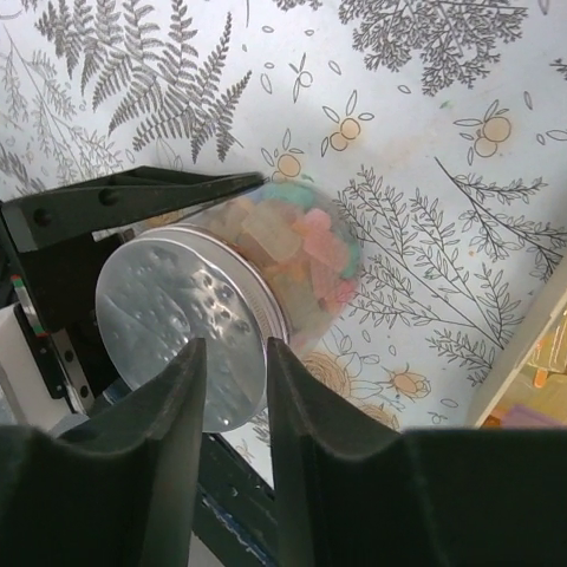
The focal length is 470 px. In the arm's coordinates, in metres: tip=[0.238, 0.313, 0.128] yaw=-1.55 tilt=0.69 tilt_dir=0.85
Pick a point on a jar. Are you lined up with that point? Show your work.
Jar: pixel (261, 266)
Going straight down, the gripper lands at: (323, 273)
Error right in the image ≈ -0.014 m
Error up in the image ≈ 0.012 m
Image right, in the arm's axes = (cos(yaw), sin(yaw)) = (cos(-1.55), sin(-1.55)) = (0.021, -1.000)
Image up, in the arm's axes = (-sin(yaw), cos(yaw)) = (1.000, 0.021)
Move = error right * image right + error up * image up = -0.014 * (0.021, -1.000) + 0.012 * (1.000, 0.021) = (0.012, 0.014) m
New position = tip + move = (0.238, 0.313) + (0.012, 0.014) = (0.250, 0.327) m
Distance to move = sqrt(0.012^2 + 0.014^2) = 0.018 m
Lined up (within 0.02 m)? 0.018 < 0.02, so yes
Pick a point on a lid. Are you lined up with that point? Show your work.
Lid: pixel (175, 286)
Going straight down, the gripper lands at: (323, 273)
Error right in the image ≈ -0.036 m
Error up in the image ≈ 0.008 m (as if seen from straight overhead; perspective puts the point's pixel below the landing spot)
Image right, in the arm's axes = (cos(yaw), sin(yaw)) = (cos(-1.55), sin(-1.55)) = (0.021, -1.000)
Image up, in the arm's axes = (-sin(yaw), cos(yaw)) = (1.000, 0.021)
Move = error right * image right + error up * image up = -0.036 * (0.021, -1.000) + 0.008 * (1.000, 0.021) = (0.007, 0.036) m
New position = tip + move = (0.238, 0.313) + (0.007, 0.036) = (0.245, 0.349) m
Distance to move = sqrt(0.007^2 + 0.036^2) = 0.037 m
Lined up (within 0.02 m)? 0.037 >= 0.02, so no
